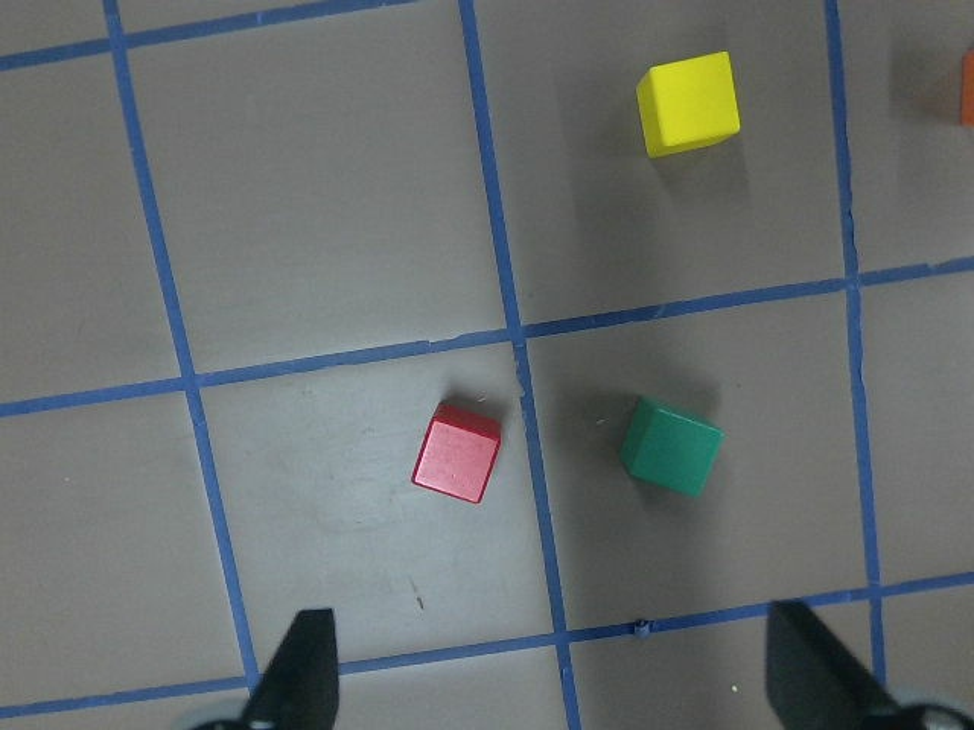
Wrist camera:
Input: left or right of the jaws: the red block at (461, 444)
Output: left
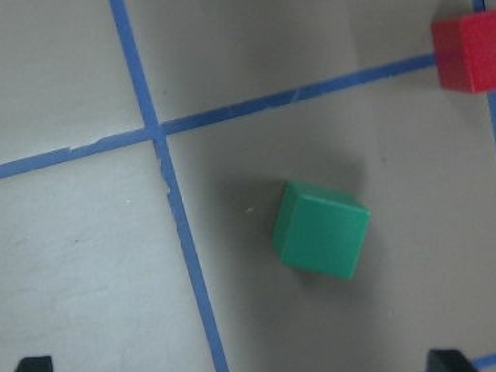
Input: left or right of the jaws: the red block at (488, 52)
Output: right
